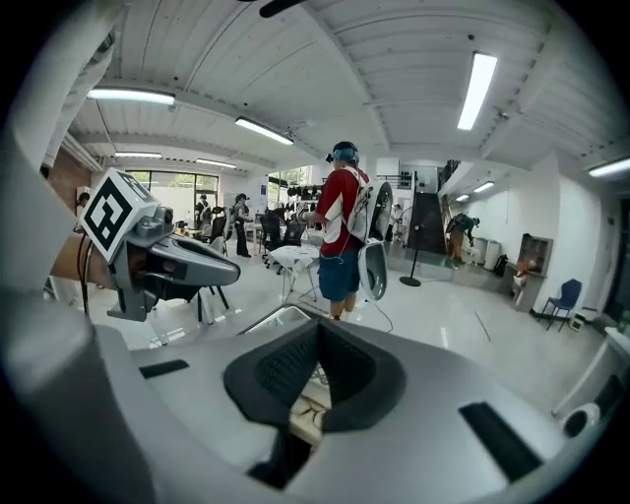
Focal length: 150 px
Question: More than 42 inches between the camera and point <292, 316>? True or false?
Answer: false

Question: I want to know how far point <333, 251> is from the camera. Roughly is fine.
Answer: approx. 41 inches

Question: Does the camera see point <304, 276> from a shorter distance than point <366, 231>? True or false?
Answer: false

